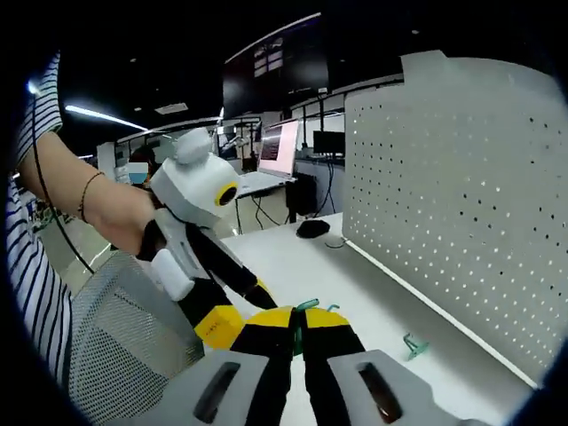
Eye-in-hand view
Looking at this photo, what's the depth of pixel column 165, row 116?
It's 13.1 ft away.
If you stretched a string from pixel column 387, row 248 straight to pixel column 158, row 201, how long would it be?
Looks like 1.3 ft.
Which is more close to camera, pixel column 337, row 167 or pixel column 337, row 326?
That's pixel column 337, row 326.
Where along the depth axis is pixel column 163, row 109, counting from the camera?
I'd say 11.5 ft.
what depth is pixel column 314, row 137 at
8.7 ft or so.
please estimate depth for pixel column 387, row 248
Roughly 1.2 ft.
